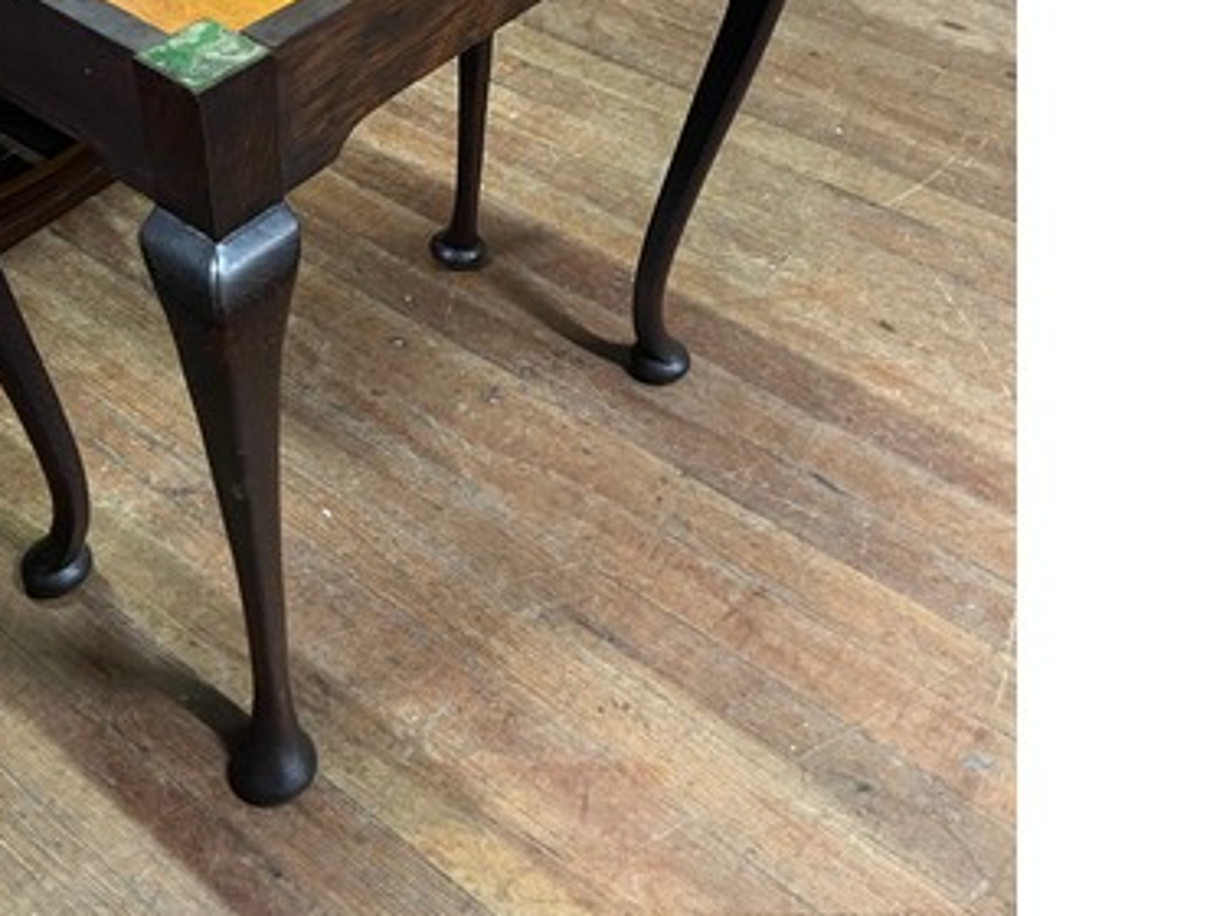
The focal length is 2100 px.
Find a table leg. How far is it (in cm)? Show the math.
Position in the image: (240, 453)
Opposite edges: (220, 243), (279, 799)
Apparent size = sqrt((279 - 220)**2 + (799 - 243)**2) = 559 px
True size ~ 41.5 cm
Depth = focal length * true size / apparent size = 2100 * 41.5 / 559 = 155.9 cm
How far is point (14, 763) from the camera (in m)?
1.950
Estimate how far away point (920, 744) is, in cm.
197.4
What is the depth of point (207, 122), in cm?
143.0
